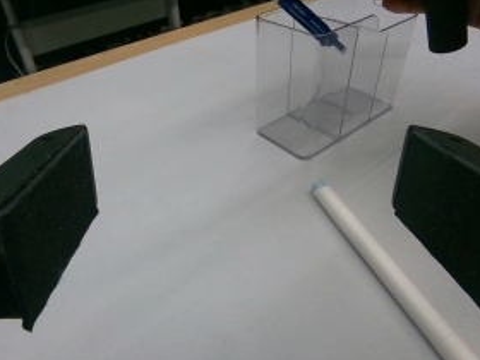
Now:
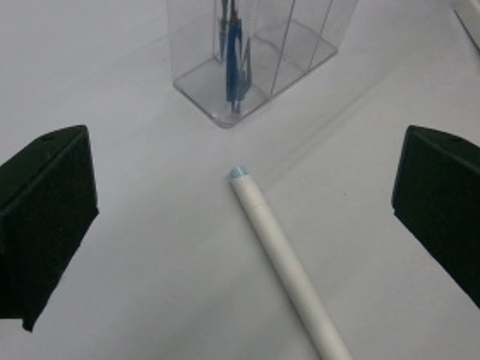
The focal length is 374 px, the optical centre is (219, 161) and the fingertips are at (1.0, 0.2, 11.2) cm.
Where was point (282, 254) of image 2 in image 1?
[365, 242]
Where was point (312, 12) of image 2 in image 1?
[366, 80]
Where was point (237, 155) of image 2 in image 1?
[315, 178]
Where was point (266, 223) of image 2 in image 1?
[348, 218]
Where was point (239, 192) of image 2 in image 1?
[320, 200]
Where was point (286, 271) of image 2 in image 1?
[371, 256]
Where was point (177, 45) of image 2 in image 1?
[261, 106]
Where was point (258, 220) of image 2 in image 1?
[340, 218]
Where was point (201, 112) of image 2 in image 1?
[282, 150]
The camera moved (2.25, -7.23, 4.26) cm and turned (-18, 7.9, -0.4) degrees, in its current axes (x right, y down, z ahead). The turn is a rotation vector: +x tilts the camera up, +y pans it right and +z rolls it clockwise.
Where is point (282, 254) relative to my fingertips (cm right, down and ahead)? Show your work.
Match in image 1: (365, 242)
Lens distortion: small
Corrected for the turn = (365, 242) rotated by (18, -7.9, 0.4) degrees = (306, 123)
Disparity in y = 123 - 254 = -131 px
Pixels from centre = 123 - 161 = -38 px
Depth = (focal length × move down - pixels from centre × move ahead) / disparity = (374 × (-7.23) - (-38) × 4.26) / (-131) = (-2704.02 - (-161.88)) / (-131) = -2542.14 / (-131) = 19.4 cm
Right of the camera = (x - centre x) × depth / focal length = (282 - 219) × 19.4 / 374 = 3.3 cm
Down from the camera = (y - centre y) × depth / focal length = (254 - 161) × 19.4 / 374 = 4.8 cm
Offset = (right, down, depth) - fingertips = (3.3, 4.8, 19.4) - (1.0, 0.2, 11.2) = (2.3, 4.6, 8.2) cm
Between the fingers? no
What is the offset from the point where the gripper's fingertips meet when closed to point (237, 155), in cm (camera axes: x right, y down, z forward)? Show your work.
Match in image 1: (315, 178)
Lens distortion: small
Corrected for the turn = (315, 178) rotated by (18, -7.9, 0.4) degrees = (264, 59)
Disparity in y = 59 - 155 = -96 px
Pixels from centre = 59 - 161 = -102 px
Depth = (focal length × move down - pixels from centre × move ahead) / disparity = (374 × (-7.23) - (-102) × 4.26) / (-96) = (-2704.02 - (-434.52)) / (-96) = -2269.5 / (-96) = 23.6 cm
Right of the camera = (x - centre x) × depth / focal length = (237 - 219) × 23.6 / 374 = 1.1 cm
Down from the camera = (y - centre y) × depth / focal length = (155 - 161) × 23.6 / 374 = -0.4 cm
Offset = (right, down, depth) - fingertips = (1.1, -0.4, 23.6) - (1.0, 0.2, 11.2) = (0.1, -0.6, 12.4) cm
Between the fingers? no
